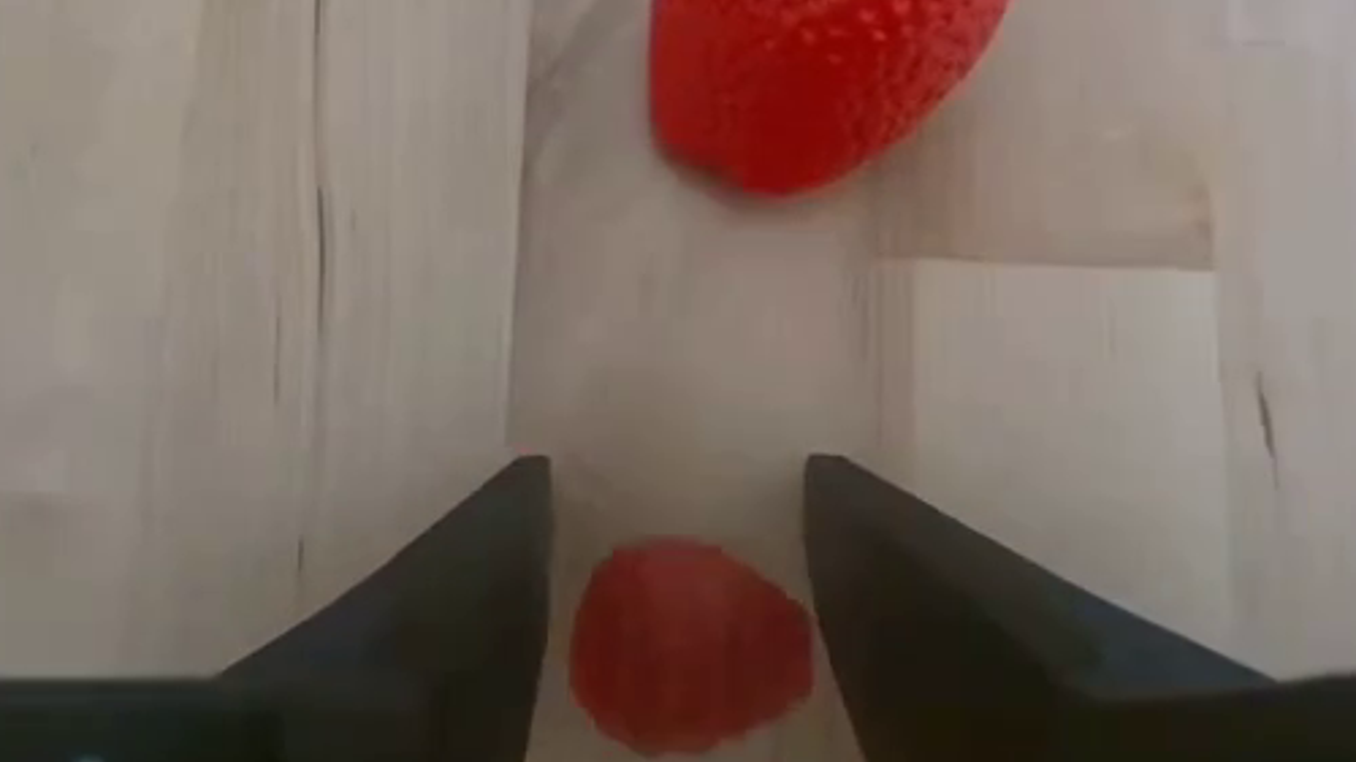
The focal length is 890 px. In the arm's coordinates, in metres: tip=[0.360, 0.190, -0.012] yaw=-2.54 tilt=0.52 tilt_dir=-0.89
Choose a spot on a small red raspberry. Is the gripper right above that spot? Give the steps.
Small red raspberry: pixel (690, 649)
Where the gripper would land: (693, 483)
Error right in the image ≈ 0.000 m
Error up in the image ≈ -0.019 m
Image right, in the arm's axes = (cos(yaw), sin(yaw)) = (cos(-2.54), sin(-2.54)) = (-0.824, -0.566)
Image up, in the arm's axes = (-sin(yaw), cos(yaw)) = (0.566, -0.824)
Move = error right × image right + error up × image up = 0.000 × (-0.824, -0.566) + (-0.019) × (0.566, -0.824) = (-0.011, 0.016) m
Goal = tip + move = (0.360, 0.190) + (-0.011, 0.016) = (0.349, 0.206) m
Length of the move = √((-0.011)² + 0.016²) = 0.019 m
Lined up (within 0.02 m)? 0.019 < 0.02, so yes
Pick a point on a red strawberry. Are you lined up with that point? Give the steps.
Red strawberry: pixel (833, 4)
Where the gripper would land: (693, 483)
Error right in the image ≈ 0.013 m
Error up in the image ≈ 0.048 m
Image right, in the arm's axes = (cos(yaw), sin(yaw)) = (cos(-2.54), sin(-2.54)) = (-0.824, -0.566)
Image up, in the arm's axes = (-sin(yaw), cos(yaw)) = (0.566, -0.824)
Move = error right × image right + error up × image up = 0.013 × (-0.824, -0.566) + 0.048 × (0.566, -0.824) = (0.016, -0.047) m
Goal = tip + move = (0.360, 0.190) + (0.016, -0.047) = (0.376, 0.143) m
Length of the move = √(0.016² + (-0.047)²) = 0.050 m
Lined up (within 0.02 m)? 0.050 ≥ 0.02, so no
